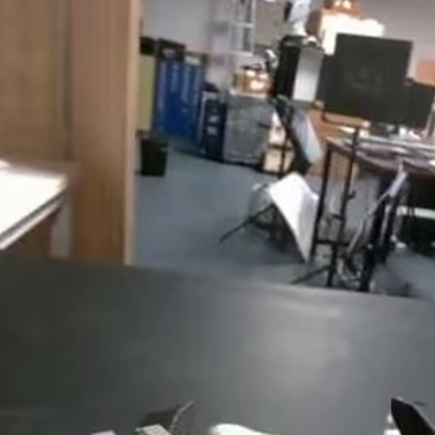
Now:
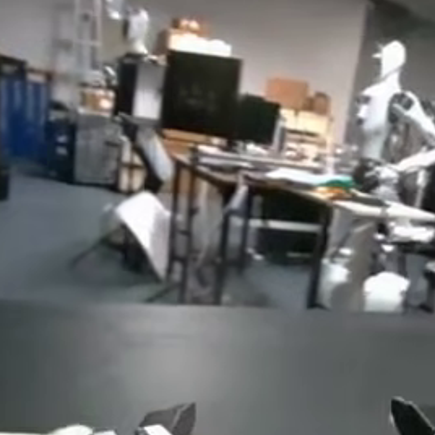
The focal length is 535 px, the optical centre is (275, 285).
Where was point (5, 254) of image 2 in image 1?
[163, 226]
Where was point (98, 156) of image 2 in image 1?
[246, 136]
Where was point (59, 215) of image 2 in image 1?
[209, 191]
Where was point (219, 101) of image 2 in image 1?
[386, 85]
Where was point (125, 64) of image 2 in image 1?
[287, 46]
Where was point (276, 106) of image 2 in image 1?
[434, 89]
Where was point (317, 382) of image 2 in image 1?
out of view
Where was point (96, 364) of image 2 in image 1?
[335, 347]
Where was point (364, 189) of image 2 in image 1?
out of view
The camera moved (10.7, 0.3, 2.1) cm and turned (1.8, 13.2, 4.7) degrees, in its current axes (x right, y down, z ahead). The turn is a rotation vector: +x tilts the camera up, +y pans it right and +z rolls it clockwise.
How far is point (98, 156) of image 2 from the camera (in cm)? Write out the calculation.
Match in image 1: (246, 136)
Lens distortion: small
Without the rotation = (246, 136) rotated by (-1.8, -13.2, -4.7) degrees = (107, 156)
Shift in x = 107 - 98 = 9 px, too small to triangulate
Depth ≈ 589.4 cm
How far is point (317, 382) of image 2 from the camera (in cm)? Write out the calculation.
Match in image 1: out of view, so can't triangulate
Depth ≈ 50.9 cm
